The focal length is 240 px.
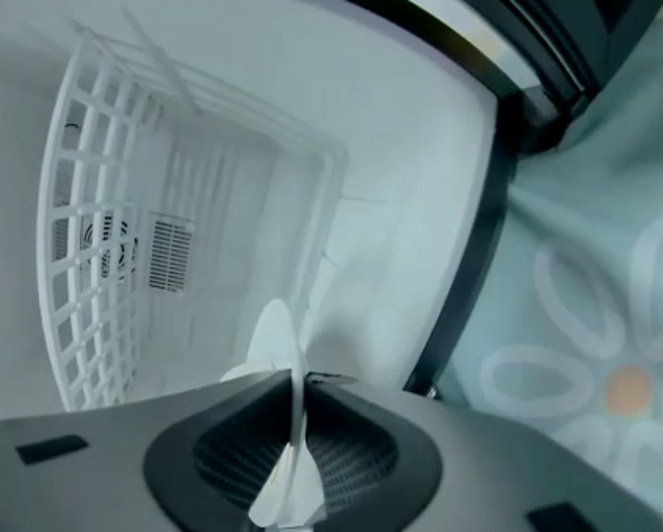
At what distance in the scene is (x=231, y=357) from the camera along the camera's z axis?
0.311m

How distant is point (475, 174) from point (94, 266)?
0.259 metres

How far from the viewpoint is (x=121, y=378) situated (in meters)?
0.199

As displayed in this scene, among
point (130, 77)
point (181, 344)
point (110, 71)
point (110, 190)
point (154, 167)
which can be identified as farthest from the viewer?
point (181, 344)

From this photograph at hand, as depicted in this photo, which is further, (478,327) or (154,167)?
(154,167)

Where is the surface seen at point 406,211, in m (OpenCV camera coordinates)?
(0.046, -0.033, 0.139)

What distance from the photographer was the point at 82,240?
0.654 ft

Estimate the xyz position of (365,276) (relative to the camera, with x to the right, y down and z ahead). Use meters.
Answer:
(0.025, 0.008, 0.169)

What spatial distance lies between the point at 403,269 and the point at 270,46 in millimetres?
136

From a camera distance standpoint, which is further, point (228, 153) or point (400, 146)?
point (228, 153)

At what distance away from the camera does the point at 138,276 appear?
23.1 cm

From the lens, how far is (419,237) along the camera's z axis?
12.8 centimetres

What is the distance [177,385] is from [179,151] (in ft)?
1.006

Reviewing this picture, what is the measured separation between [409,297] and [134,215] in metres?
0.268

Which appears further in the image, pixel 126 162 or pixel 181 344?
pixel 181 344

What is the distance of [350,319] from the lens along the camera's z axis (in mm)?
178

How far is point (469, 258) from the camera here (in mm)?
121

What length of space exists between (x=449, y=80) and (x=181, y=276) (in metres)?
0.314

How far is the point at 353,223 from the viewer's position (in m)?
0.197

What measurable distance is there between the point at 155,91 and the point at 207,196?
12.6 centimetres

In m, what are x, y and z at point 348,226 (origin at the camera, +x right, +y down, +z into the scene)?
(0.015, -0.034, 0.205)

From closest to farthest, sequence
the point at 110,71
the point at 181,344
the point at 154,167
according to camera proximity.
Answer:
the point at 110,71 < the point at 154,167 < the point at 181,344

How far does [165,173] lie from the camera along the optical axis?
21.9cm
